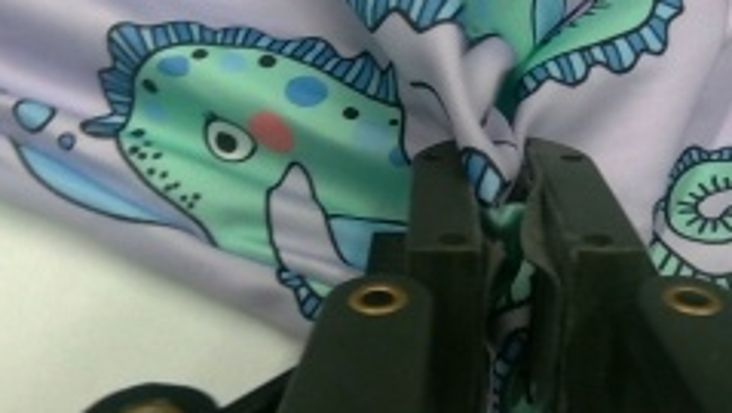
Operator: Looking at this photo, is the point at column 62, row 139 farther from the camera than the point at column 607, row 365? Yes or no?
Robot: yes
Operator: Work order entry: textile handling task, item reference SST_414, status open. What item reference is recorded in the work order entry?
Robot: The recorded item reference is SST_414.
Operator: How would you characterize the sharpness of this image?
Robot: The image is somewhat soft and blurry, with little fine detail.
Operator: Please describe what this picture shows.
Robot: A dark gripper is pinching a pale lavender fabric printed with green and blue cartoon sea creatures, above a whitish surface.
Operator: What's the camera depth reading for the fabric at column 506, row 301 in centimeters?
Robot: 8.9
